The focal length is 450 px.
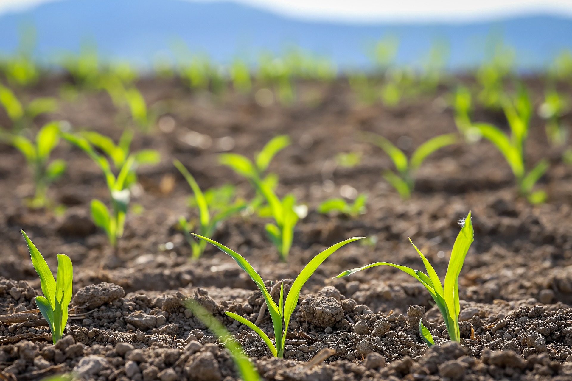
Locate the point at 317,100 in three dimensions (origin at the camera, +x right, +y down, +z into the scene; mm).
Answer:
(347, -994, 4996)

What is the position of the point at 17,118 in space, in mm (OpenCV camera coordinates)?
(-2186, -587, 3684)

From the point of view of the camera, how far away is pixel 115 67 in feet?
20.8

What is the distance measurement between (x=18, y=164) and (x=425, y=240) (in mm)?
2816

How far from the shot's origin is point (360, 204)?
2104 mm

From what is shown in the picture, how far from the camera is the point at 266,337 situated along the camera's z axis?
113 centimetres

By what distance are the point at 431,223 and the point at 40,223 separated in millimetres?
1914

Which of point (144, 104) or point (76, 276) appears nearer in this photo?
point (76, 276)

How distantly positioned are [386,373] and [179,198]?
1.95 meters

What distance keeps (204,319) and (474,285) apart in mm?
1026

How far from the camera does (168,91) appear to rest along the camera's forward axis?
5.68 meters

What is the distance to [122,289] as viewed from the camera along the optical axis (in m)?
1.44

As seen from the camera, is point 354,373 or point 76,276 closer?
point 354,373

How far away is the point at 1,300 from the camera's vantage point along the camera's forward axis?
1373 mm

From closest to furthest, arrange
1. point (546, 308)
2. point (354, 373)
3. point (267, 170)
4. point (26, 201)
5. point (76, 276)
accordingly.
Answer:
point (354, 373)
point (546, 308)
point (76, 276)
point (26, 201)
point (267, 170)

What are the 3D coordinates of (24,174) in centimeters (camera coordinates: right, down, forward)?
(-177, -11, 307)

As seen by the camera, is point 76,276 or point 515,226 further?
point 515,226

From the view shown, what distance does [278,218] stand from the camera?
1770 mm

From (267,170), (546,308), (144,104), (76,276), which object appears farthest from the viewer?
(144,104)

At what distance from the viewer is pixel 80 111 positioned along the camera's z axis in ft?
14.9

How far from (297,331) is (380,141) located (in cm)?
252

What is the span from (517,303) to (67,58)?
6327mm

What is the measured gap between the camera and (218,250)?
79.0 inches
